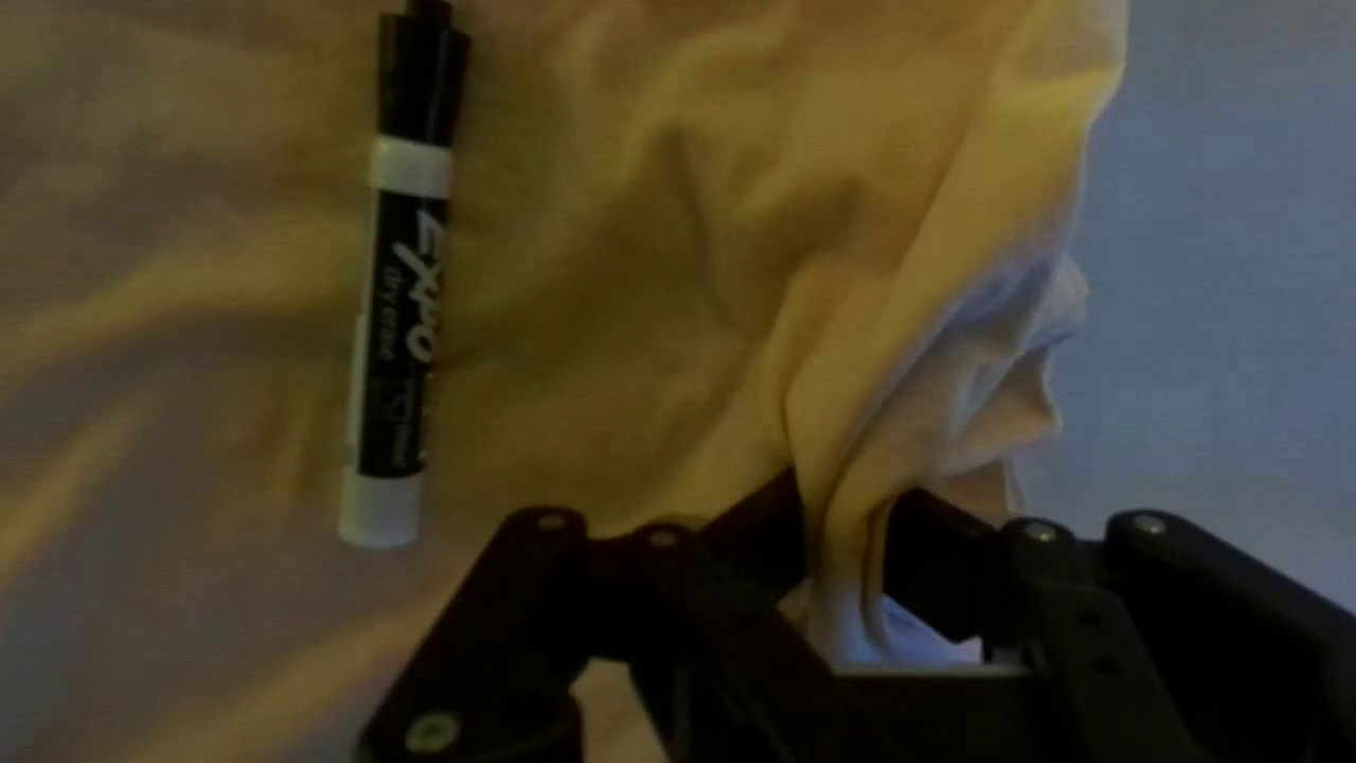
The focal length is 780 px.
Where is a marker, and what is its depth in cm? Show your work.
Pixel: (421, 65)
Edge pixels: (366, 270), (440, 276)
Apparent size = sqrt((440 - 366)**2 + (276 - 270)**2) = 74 px
Physical size ~ 1.5 cm
Depth = focal length * physical size / apparent size = 780 * 1.5 / 74 = 15.8 cm
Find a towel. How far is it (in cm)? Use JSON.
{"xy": [765, 282], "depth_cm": 16.4}
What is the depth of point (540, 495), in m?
0.188
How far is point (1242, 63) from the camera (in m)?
0.173
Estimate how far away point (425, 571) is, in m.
0.210
